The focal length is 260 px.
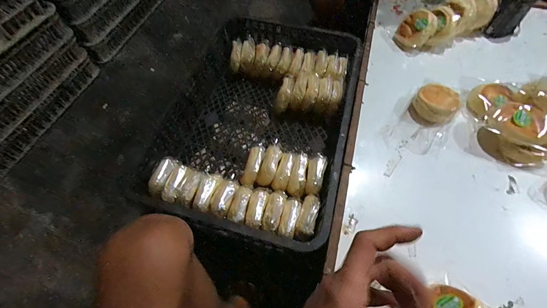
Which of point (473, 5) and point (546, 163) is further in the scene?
point (473, 5)

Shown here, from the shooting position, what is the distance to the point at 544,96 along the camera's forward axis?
0.548 metres

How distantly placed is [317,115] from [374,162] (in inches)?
8.94

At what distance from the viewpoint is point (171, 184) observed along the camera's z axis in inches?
22.41

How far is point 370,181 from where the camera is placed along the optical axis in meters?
0.528

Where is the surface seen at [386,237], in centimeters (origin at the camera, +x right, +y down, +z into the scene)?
(8.3, 6.1, 19.5)

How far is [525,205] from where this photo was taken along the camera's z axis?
505 millimetres

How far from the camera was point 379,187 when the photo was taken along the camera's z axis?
1.727 feet

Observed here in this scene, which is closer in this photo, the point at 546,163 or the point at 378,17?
the point at 546,163

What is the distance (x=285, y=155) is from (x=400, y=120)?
27.0cm

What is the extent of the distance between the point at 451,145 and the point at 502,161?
3.90 inches

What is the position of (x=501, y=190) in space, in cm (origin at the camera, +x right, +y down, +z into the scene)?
(44.4, 7.0, 51.6)

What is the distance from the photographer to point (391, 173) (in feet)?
1.758

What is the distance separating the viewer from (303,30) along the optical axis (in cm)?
81.2

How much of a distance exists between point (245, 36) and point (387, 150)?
1.770 feet

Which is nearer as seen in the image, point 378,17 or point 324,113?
point 324,113

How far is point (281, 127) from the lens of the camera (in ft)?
2.433

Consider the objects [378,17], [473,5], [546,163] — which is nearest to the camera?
[546,163]

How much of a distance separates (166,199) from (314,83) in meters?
0.469

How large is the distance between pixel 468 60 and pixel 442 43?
0.262ft

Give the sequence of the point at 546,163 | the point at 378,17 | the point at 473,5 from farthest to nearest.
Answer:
the point at 378,17 → the point at 473,5 → the point at 546,163

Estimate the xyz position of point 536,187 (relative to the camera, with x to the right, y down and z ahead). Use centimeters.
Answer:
(50.9, 6.4, 51.2)

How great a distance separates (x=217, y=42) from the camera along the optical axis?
2.507ft
